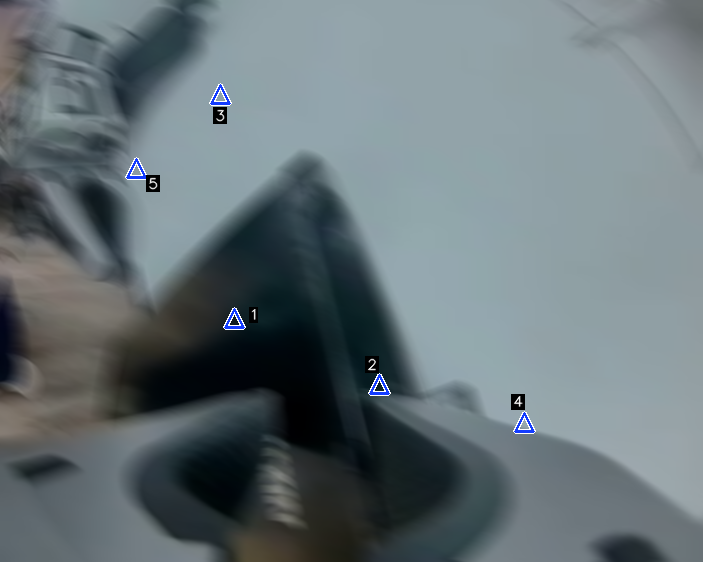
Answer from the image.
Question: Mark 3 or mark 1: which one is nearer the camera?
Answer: Mark 1.

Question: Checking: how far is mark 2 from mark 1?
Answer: 0.086 m.

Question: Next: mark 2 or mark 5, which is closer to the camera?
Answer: Mark 2.

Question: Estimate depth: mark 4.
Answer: 0.498 m.

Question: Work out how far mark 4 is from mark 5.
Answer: 1.991 m.

